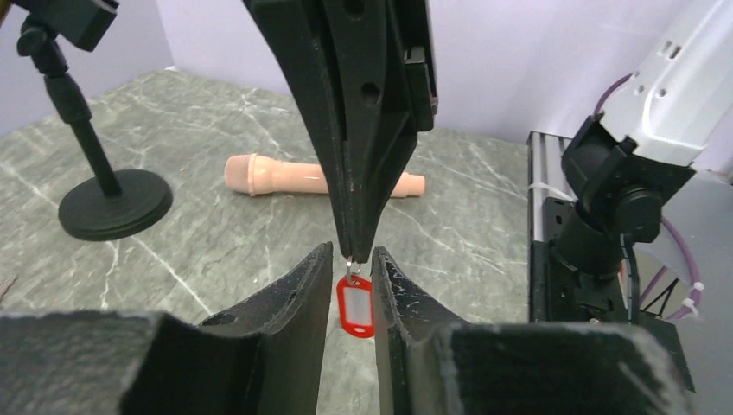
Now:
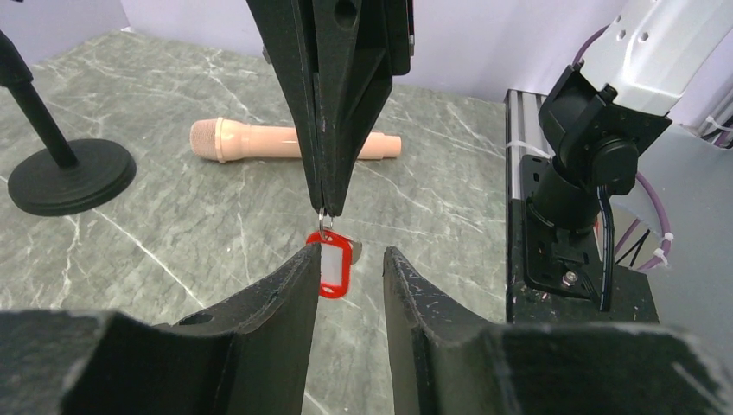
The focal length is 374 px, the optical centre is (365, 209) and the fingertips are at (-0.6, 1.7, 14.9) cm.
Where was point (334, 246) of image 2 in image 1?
[362, 289]
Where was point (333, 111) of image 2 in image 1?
[360, 173]
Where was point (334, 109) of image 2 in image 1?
[361, 172]
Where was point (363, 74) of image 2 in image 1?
[389, 136]
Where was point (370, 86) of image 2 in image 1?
[395, 144]
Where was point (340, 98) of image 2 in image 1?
[366, 162]
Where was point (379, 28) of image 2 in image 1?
[403, 95]
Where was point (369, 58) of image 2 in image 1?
[394, 121]
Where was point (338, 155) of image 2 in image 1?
[365, 210]
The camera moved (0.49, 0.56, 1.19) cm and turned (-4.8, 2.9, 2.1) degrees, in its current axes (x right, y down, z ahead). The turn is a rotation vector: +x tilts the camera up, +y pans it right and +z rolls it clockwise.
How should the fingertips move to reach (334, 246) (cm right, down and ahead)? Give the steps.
Same point in image 1: (362, 289)
Lens distortion: small
With the camera's turn undone = (362, 289) rotated by (4.8, -2.9, -2.1) degrees = (346, 257)
Parallax in x = 346 − 334 = 12 px
Pixels from centre = 346 − 365 = -19 px
Depth = (focal length × move right − pixels from centre × move ahead) / parallax = (374 × 0.49 − (-19) × 1.19) / 12 = (183.26 − (-22.61)) / 12 = 205.87 / 12 = 17.2 cm
Right of the camera = (x − centre x) × depth / focal length = (334 − 365) × 17.2 / 374 = -1.4 cm
Down from the camera = (y − centre y) × depth / focal length = (246 − 209) × 17.2 / 374 = 1.7 cm
Offset = (right, down, depth) − fingertips = (-1.4, 1.7, 17.2) − (-0.6, 1.7, 14.9) = (-0.8, 0.0, 2.3) cm
Is that point where the fingertips would close? maybe
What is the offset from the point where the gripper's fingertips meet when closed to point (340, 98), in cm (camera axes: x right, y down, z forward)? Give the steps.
Same point in image 1: (366, 162)
Lens distortion: too large to triangulate
Depth by eye ≈ 14.5 cm
Right of the camera = (x − centre x) × depth / focal length = (340 − 365) × 14.5 / 374 = -1.0 cm
Down from the camera = (y − centre y) × depth / focal length = (98 − 209) × 14.5 / 374 = -4.3 cm
Offset = (right, down, depth) − fingertips = (-1.0, -4.3, 14.5) − (-0.6, 1.7, 14.9) = (-0.4, -6.0, -0.4) cm
Is that point where the fingertips would close? no
